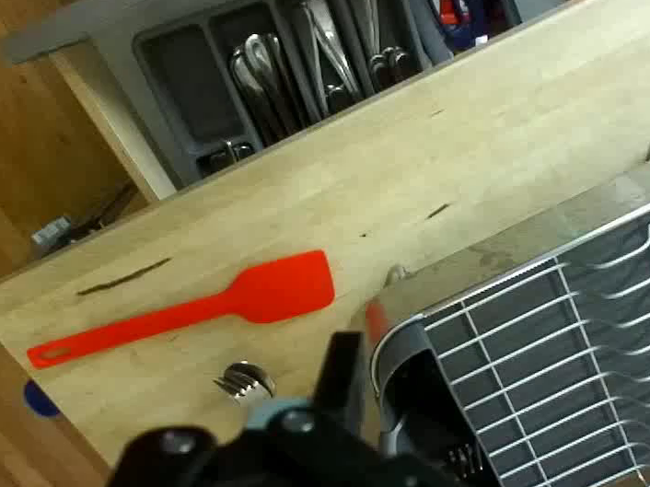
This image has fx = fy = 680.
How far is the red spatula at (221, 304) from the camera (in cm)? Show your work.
Real span ≈ 26.3 cm
Endpoints: (26, 355), (331, 276)
Span in pixels = √((331 − 26)² + (355 − 276)²) = 315 px
Depth = focal length × real span / span in pixels = 680 × 26.3 / 315 = 56.8 cm
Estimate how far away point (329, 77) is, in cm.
65.8
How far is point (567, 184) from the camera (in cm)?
58.1
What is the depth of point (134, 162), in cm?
61.2
